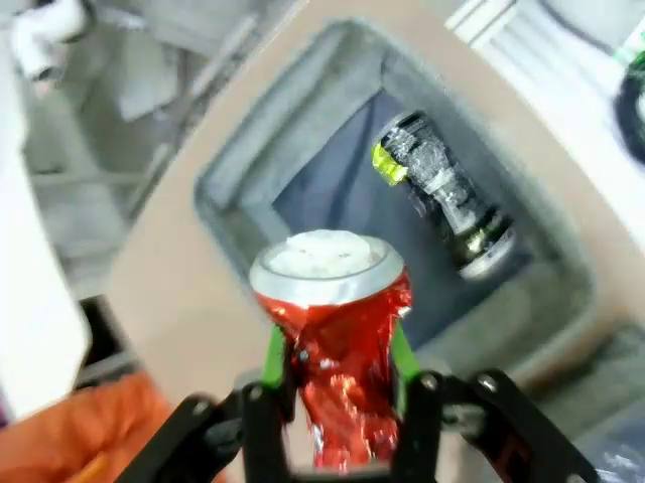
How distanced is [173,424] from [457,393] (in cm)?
8.8

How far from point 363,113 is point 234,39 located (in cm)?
128.5

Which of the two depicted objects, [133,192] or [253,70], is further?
[133,192]

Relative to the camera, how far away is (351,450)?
0.128 m

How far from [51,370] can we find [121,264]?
535 mm

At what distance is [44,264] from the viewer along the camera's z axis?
0.709 metres

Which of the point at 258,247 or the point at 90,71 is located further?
the point at 90,71

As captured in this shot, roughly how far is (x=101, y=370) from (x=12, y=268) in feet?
4.130

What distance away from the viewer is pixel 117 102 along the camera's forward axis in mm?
1614

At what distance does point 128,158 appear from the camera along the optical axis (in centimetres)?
164.0

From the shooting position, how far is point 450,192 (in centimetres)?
25.9

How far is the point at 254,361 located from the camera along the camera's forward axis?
418 mm

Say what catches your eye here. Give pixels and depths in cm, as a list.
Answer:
- dark can [438,192]: 26.2 cm
- red can [338,343]: 11.9 cm
- bin [253,171]: 34.8 cm

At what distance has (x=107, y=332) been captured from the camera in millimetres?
1799

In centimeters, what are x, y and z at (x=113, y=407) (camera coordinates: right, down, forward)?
(-37.2, 28.5, 53.2)

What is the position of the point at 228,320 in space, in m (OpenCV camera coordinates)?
(-0.114, 0.089, 0.428)

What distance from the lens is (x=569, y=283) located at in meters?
0.245

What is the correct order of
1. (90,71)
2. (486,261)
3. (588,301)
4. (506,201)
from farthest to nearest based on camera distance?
(90,71), (506,201), (486,261), (588,301)
